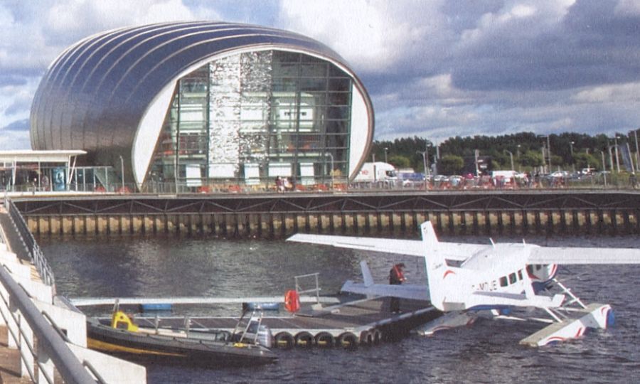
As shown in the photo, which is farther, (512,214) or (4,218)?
(512,214)

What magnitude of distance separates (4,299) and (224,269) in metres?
40.0

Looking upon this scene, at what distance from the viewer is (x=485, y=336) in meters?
28.0

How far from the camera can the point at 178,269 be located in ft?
156

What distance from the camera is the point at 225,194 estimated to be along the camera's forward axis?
7131 cm

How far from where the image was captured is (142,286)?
136ft

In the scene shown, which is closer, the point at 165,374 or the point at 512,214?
the point at 165,374

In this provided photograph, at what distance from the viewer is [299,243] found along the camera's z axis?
6091 cm

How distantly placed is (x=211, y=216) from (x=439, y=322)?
4325 centimetres

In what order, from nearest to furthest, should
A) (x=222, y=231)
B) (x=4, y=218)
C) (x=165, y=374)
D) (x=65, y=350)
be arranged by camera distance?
(x=65, y=350), (x=165, y=374), (x=4, y=218), (x=222, y=231)

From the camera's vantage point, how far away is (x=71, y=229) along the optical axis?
227ft

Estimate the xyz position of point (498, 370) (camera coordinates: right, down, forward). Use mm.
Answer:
(4808, 4789, 23922)

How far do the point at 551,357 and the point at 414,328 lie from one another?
5.14 meters

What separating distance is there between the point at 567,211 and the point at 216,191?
2864 centimetres

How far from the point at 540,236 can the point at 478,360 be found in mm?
41296

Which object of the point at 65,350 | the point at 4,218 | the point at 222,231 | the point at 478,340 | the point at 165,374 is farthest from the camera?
the point at 222,231

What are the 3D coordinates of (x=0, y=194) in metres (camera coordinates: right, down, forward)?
(-23.91, 0.19, 66.56)

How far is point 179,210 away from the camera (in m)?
70.4

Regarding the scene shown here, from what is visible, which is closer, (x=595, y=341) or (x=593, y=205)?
(x=595, y=341)

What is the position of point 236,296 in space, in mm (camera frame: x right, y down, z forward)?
(-3407, 4277, 36281)

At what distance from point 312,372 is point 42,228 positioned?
165 feet

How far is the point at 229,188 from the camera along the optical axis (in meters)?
77.2

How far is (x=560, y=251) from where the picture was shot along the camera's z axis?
29297 mm
